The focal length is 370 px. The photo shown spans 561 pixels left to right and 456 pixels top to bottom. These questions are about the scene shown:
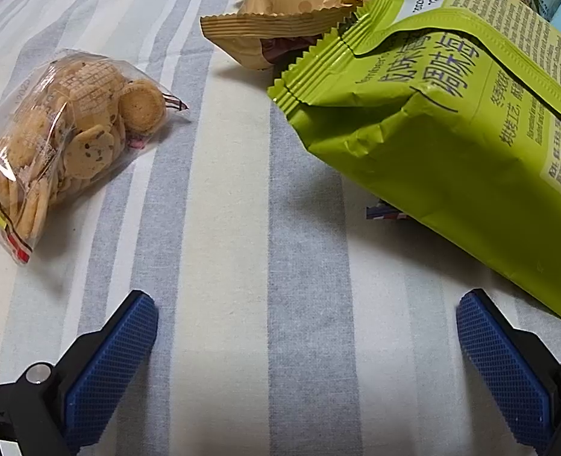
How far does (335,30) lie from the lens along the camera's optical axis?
0.299ft

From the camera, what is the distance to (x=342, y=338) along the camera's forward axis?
10.7 centimetres

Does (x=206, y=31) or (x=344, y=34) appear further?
(x=206, y=31)

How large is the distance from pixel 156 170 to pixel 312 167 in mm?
62

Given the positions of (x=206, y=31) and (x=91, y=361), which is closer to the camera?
(x=91, y=361)

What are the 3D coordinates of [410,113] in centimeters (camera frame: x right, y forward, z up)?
(2.8, 7.3, 2.4)

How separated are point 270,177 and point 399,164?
5.9cm

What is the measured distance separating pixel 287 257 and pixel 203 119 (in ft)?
0.234

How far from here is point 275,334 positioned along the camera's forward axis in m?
0.110

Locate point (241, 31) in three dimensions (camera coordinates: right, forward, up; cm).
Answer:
(-1.7, 13.6, 8.0)

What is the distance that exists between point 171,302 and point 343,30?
98mm

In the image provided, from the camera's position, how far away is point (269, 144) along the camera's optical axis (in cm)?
14.1

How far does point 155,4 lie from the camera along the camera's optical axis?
0.698 feet

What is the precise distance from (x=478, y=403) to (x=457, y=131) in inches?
3.14

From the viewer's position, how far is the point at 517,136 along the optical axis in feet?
0.222

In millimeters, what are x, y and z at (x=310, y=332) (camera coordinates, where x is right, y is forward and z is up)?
(9, 109, -32)

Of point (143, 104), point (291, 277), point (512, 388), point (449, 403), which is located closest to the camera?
point (512, 388)

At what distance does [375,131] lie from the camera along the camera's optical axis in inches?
3.18

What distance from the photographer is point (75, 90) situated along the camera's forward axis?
0.119 metres

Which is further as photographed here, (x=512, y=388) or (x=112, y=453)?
(x=112, y=453)

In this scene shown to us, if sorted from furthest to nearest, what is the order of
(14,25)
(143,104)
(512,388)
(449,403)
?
(14,25) → (143,104) → (449,403) → (512,388)

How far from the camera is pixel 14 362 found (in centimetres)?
11.0

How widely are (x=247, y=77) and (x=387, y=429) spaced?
5.89 inches
